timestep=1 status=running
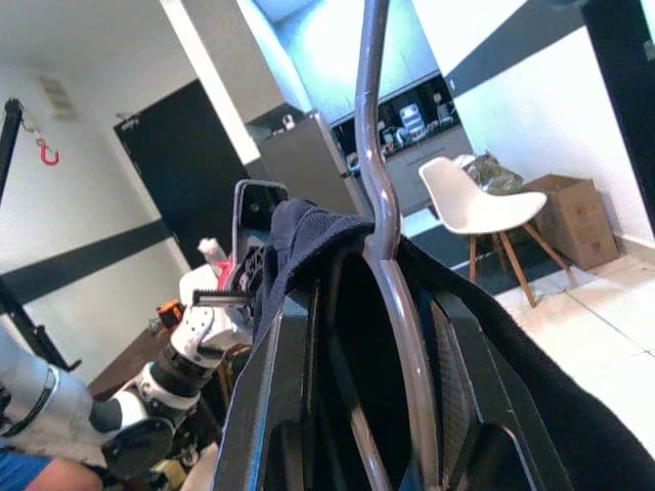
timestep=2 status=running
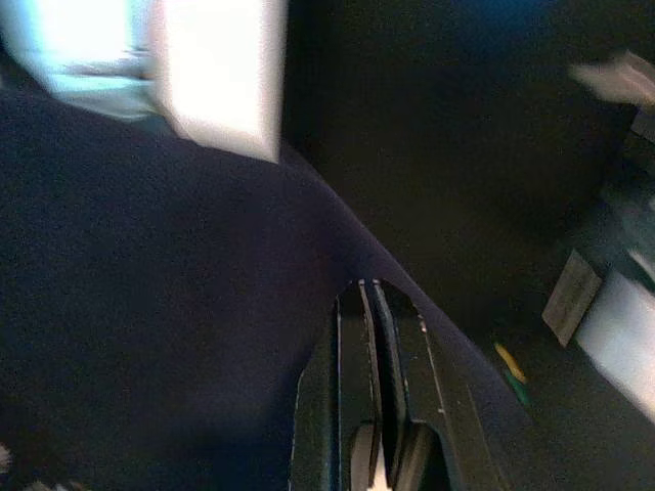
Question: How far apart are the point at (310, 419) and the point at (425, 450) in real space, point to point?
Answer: 2 cm

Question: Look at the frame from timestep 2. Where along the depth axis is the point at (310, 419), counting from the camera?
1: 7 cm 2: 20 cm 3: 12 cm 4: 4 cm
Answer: 1

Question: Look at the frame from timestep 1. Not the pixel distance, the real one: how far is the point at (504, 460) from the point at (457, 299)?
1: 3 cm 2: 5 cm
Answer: 1

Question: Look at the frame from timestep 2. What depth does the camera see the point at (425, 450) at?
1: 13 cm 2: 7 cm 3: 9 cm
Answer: 2

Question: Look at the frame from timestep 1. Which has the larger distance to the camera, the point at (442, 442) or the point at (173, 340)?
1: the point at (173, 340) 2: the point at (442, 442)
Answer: 1

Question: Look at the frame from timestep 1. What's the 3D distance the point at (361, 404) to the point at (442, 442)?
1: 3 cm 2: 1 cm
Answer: 1

